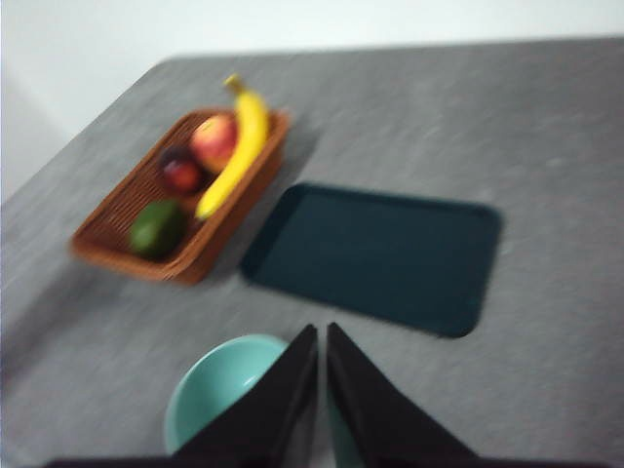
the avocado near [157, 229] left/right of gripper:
left
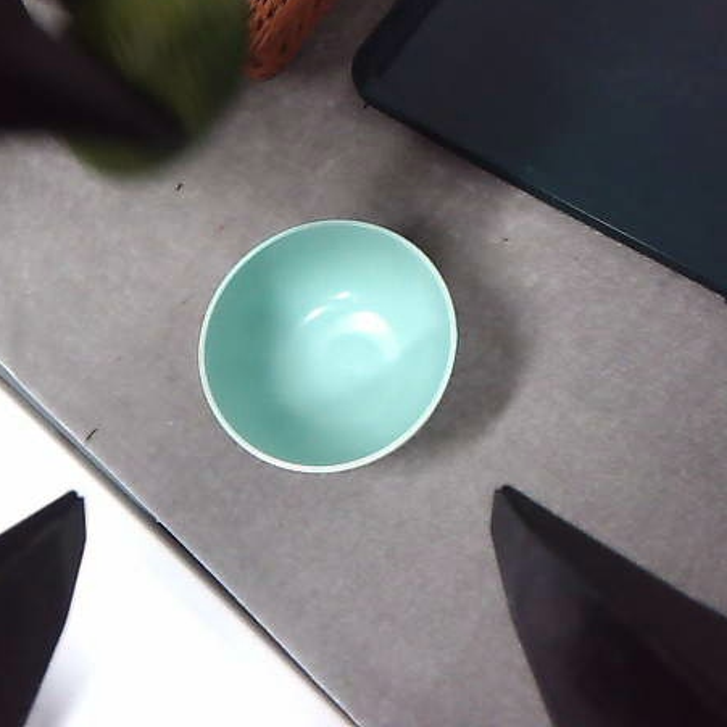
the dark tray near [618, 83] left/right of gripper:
right
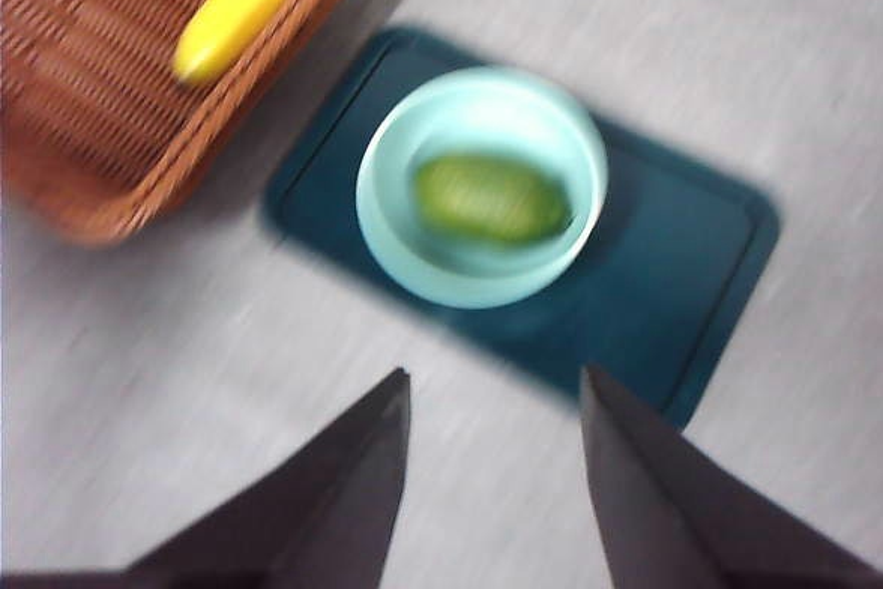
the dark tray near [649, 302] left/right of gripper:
right
